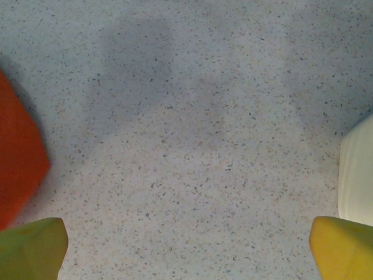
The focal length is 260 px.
What's the lateral misalignment of the orange t-shirt at pixel (x=4, y=166) relative to the jaws? Answer: Around 19.9cm to the left.
What's the approach distance from the fingertips to the orange t-shirt at pixel (x=4, y=166)? Answer: 16.5cm forward.
